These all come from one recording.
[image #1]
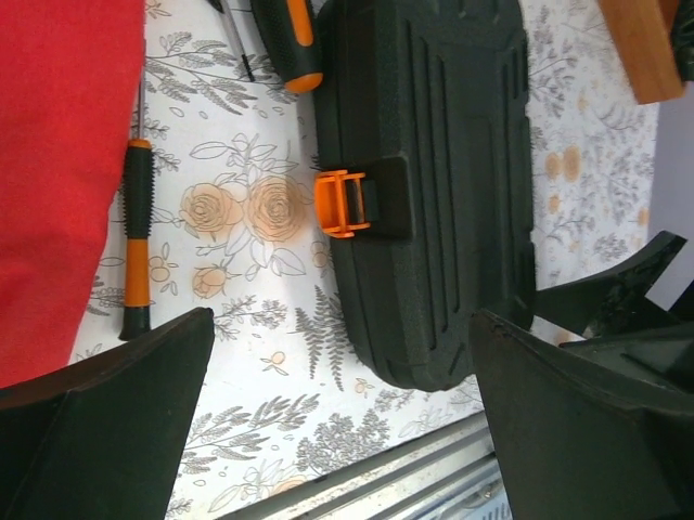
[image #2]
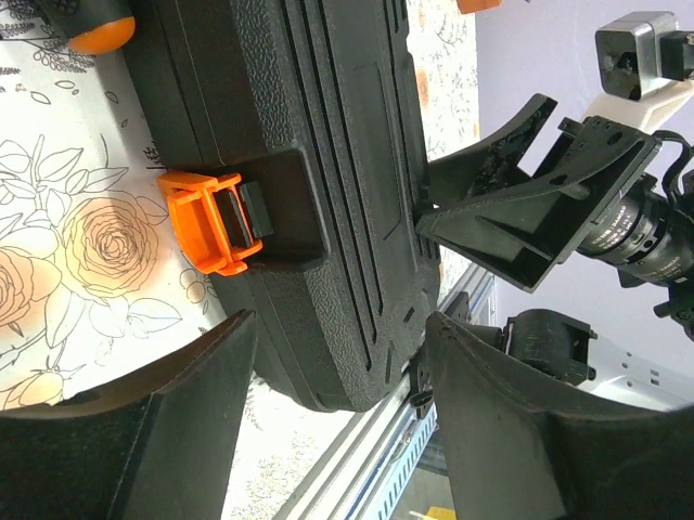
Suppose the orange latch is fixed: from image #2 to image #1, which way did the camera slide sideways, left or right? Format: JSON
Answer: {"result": "left"}
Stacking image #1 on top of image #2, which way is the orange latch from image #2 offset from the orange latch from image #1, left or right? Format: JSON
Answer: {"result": "left"}
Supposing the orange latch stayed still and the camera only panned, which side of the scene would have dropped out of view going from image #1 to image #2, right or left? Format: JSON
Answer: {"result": "left"}
